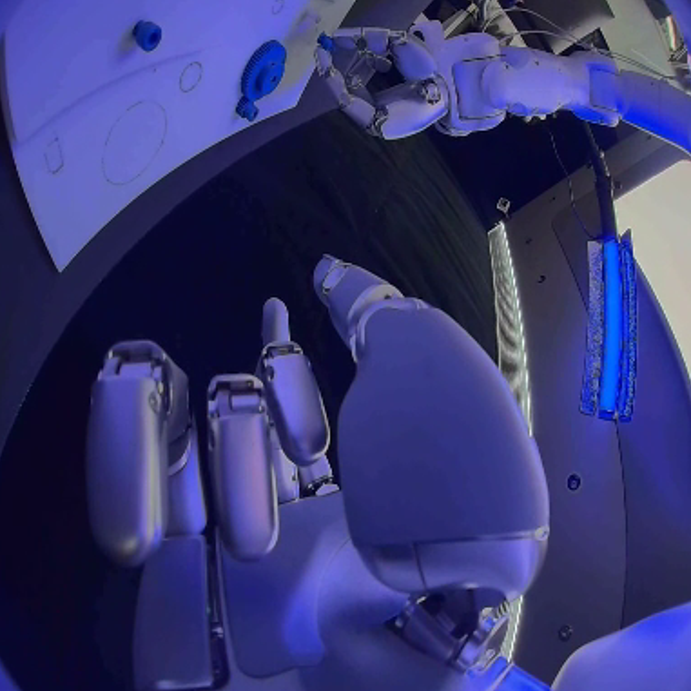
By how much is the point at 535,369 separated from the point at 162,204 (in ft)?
7.369

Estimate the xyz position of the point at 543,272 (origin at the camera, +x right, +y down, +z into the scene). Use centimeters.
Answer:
(190.3, -56.7, 186.3)

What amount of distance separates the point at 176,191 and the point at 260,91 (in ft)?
0.484

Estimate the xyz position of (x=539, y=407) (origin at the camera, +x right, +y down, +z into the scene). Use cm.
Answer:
(144.4, 35.9, 145.6)

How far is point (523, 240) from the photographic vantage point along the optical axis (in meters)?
2.234

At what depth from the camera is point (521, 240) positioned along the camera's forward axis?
2.253 m

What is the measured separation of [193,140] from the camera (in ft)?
0.627

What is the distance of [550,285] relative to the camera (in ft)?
5.735

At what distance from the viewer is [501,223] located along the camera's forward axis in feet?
8.562

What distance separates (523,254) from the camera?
2165 millimetres

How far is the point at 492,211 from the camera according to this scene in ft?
8.404

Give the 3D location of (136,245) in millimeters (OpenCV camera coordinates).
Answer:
(-256, -100, 225)

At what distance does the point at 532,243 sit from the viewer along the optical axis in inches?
82.57

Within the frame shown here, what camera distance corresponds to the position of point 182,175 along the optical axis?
24.1cm
